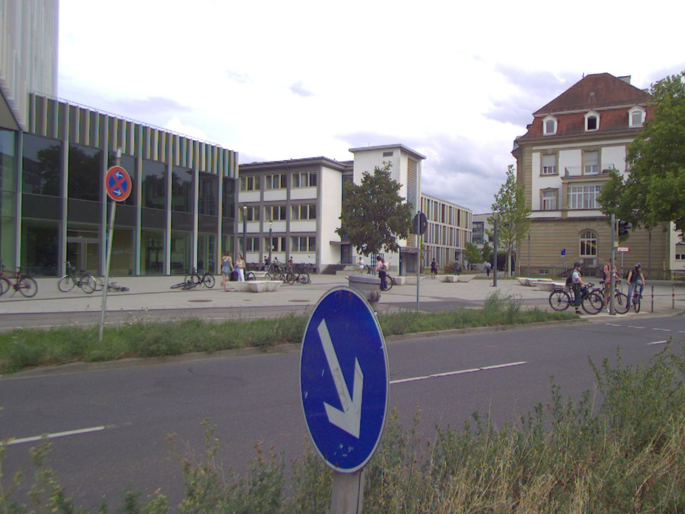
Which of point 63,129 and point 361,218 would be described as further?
point 63,129

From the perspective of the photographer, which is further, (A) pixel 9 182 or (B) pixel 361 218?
(A) pixel 9 182

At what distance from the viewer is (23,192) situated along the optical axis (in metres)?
30.7

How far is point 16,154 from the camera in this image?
1190 inches

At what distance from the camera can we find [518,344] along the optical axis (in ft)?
31.4

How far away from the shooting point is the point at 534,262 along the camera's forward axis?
53755mm

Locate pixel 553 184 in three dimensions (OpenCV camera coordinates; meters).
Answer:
(23.62, -7.80, 56.06)

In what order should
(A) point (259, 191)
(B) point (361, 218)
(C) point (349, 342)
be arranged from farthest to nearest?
1. (A) point (259, 191)
2. (B) point (361, 218)
3. (C) point (349, 342)

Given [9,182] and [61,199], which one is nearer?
[9,182]

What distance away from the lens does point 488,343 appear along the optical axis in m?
9.55

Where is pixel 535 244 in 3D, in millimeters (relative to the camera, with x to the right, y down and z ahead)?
(20659, -1329, 53801)

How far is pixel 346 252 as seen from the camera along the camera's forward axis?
56.0 meters

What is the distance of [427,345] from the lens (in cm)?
958

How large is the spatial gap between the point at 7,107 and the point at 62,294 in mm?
13284

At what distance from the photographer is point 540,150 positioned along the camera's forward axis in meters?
57.0

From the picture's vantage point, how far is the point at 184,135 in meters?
40.4

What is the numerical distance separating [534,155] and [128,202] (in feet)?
139

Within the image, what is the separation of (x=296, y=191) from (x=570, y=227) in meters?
28.6

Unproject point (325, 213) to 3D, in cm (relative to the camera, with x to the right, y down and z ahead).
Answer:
(-168, -433, 5411)

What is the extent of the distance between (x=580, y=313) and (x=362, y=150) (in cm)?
4205

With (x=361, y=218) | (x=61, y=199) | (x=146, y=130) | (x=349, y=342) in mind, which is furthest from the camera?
(x=146, y=130)

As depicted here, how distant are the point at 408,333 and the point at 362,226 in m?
12.8

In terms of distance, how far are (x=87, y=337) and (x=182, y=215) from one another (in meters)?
32.6
